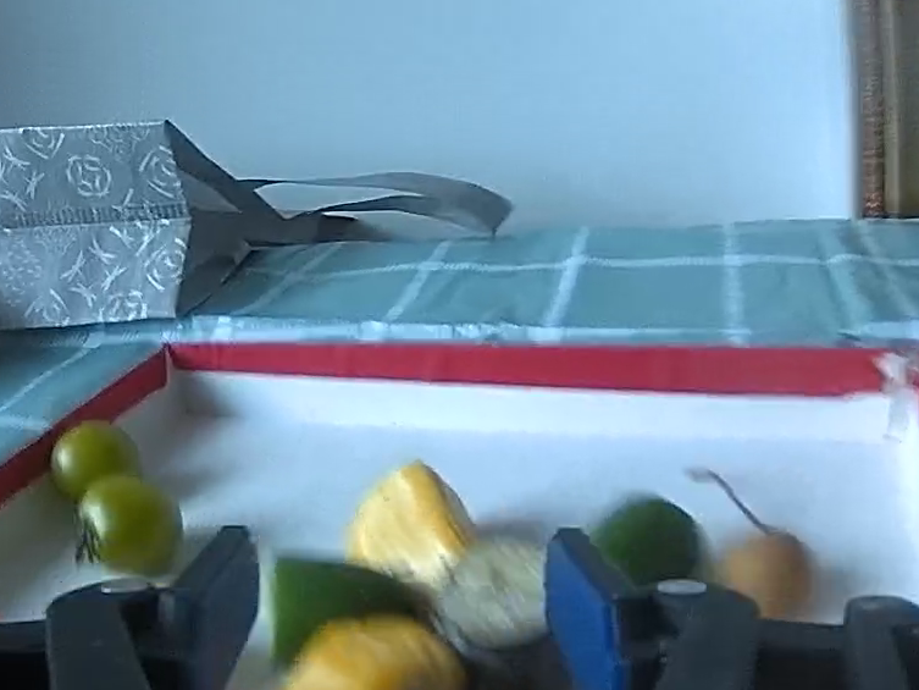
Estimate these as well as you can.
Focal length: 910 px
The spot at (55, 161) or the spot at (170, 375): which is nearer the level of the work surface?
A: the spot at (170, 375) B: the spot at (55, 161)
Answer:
A
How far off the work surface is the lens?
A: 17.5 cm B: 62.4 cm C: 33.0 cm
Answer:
A
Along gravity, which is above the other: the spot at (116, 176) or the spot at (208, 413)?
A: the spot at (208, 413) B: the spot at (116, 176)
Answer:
B
